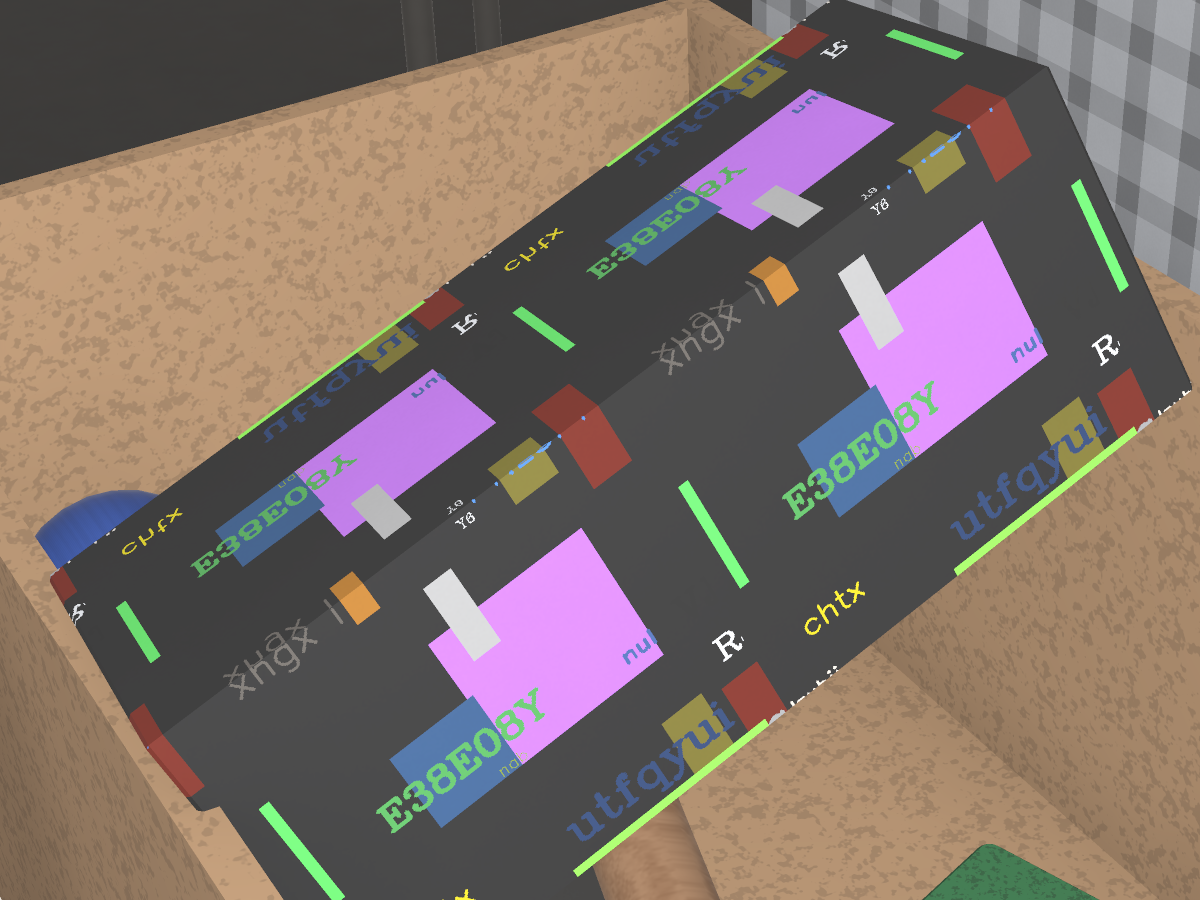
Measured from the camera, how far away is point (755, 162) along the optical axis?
0.452 metres

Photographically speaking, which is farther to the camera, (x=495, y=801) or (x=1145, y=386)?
(x=1145, y=386)

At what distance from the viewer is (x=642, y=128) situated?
690 millimetres

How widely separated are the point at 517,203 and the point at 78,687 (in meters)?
0.274

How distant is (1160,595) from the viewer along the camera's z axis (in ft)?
1.865

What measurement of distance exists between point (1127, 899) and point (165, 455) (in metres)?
0.283

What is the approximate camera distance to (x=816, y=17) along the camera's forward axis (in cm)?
48.8

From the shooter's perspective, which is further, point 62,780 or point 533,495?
point 62,780

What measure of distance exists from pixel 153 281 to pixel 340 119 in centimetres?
6.6

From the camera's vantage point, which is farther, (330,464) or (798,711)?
(798,711)

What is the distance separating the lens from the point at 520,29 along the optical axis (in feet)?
9.523

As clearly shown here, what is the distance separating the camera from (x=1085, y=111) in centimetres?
90.1

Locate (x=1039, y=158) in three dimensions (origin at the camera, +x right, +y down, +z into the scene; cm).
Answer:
(8.0, -5.3, 43.2)

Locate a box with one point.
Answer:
(636,473)

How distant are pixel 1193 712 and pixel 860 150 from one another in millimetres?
203

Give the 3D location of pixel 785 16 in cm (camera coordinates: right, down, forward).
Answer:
(8.2, -19.3, 106.1)

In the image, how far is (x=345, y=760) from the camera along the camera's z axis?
16.27 inches

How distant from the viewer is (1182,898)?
601 millimetres
